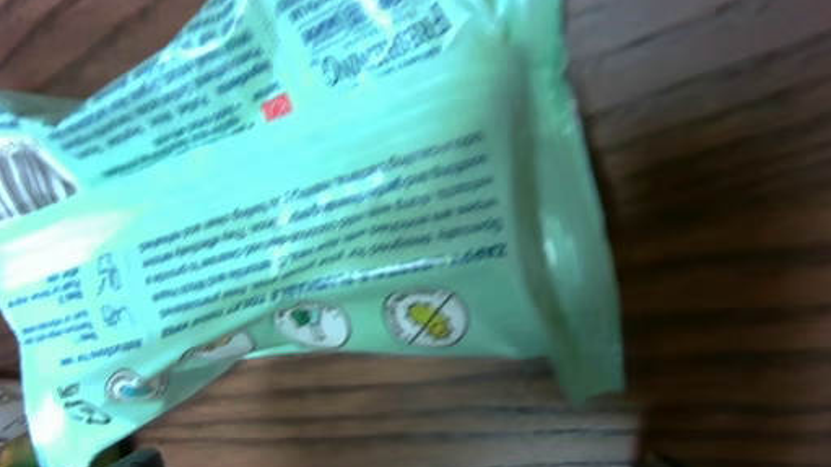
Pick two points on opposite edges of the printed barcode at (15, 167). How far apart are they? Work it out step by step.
Real size ≈ 1.3 cm
Endpoints: (7, 140), (28, 212)
Size in pixels = √((28 - 7)² + (212 - 140)²) = 75 px
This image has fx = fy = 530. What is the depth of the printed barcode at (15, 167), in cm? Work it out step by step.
Distance from the camera = focal length × real size / size in pixels = 530 × 1.3 / 75 = 9.2 cm
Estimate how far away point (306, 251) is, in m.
0.08
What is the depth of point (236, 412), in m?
0.13
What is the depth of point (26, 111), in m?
0.09
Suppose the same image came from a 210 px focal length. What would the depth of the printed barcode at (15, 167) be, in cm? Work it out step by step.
Distance from the camera = focal length × real size / size in pixels = 210 × 1.3 / 75 = 3.6 cm
